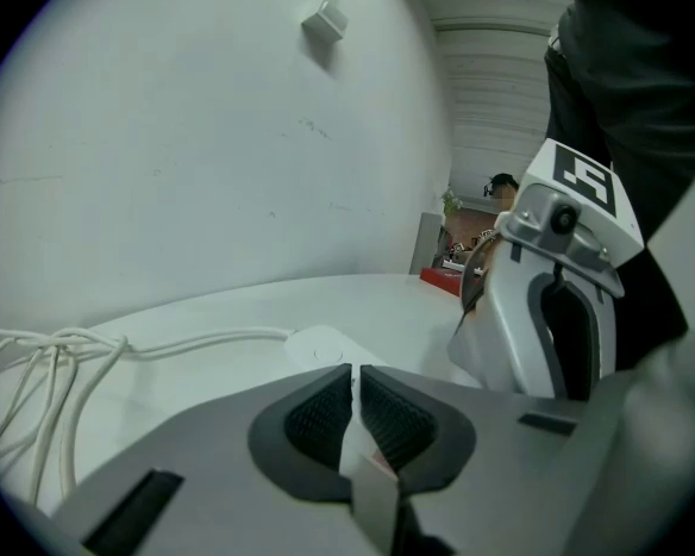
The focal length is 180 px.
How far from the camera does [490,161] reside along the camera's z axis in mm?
2395

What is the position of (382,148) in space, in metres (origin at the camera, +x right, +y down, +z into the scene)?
(0.114, -0.428, 0.512)

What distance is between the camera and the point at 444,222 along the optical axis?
4.361ft

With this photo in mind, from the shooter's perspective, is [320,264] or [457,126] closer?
[320,264]

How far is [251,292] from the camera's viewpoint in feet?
0.892

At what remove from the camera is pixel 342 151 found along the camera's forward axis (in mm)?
381

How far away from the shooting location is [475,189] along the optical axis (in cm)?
386.3

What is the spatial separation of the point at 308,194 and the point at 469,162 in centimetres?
400.3

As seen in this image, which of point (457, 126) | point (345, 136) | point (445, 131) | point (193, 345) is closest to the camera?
point (193, 345)

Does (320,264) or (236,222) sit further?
(320,264)

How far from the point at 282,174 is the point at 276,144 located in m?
0.053

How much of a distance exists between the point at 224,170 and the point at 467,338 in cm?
33.0

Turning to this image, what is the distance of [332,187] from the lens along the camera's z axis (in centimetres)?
39.5

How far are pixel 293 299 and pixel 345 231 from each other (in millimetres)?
278

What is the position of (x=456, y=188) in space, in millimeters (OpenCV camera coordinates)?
(3026, -2507, 4265)

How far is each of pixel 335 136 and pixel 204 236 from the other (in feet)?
1.123

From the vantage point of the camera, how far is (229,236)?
24.3cm

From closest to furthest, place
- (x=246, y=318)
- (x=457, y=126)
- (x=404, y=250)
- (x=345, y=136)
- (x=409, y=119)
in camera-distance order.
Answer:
(x=246, y=318)
(x=345, y=136)
(x=409, y=119)
(x=404, y=250)
(x=457, y=126)

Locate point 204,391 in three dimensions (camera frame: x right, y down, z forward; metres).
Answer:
(-0.110, 0.086, 0.102)

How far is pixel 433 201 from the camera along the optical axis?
4.163 feet

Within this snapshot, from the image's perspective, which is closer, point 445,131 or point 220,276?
point 220,276

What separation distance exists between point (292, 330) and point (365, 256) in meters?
0.465

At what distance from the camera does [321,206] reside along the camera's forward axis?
15.22 inches
